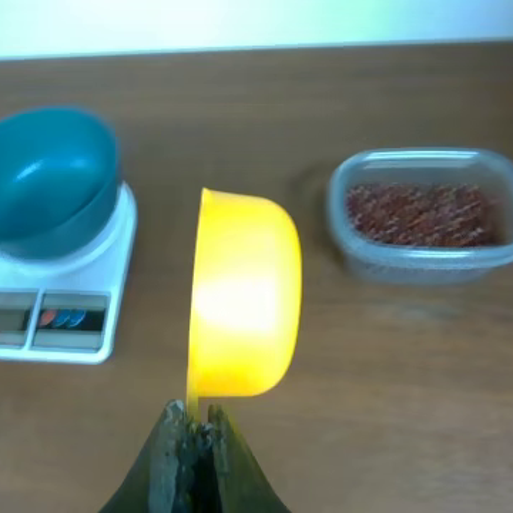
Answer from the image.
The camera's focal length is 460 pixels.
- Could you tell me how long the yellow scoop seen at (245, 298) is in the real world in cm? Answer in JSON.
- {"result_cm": 4.7}
